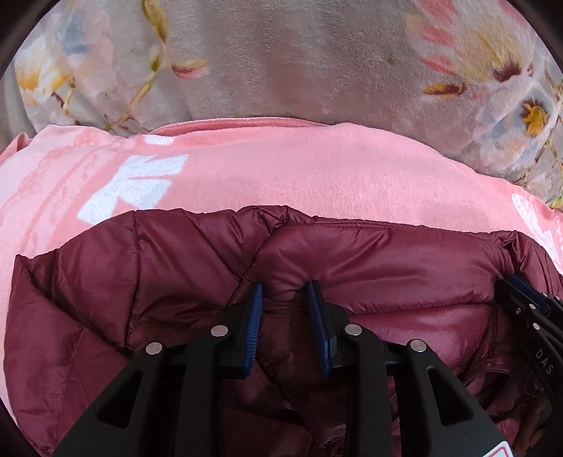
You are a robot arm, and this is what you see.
Q1. What is the distance between the dark red quilted puffer jacket @ [369, 260] and the point at [209, 270], measured point to point?
A1. 8.5 cm.

Q2. which is nearer, the point at [209, 270] or the point at [278, 131]
A2. The point at [209, 270].

Q3. Need the farther of the point at [397, 171] and the dark red quilted puffer jacket @ [369, 260] from the camera.
A3. The point at [397, 171].

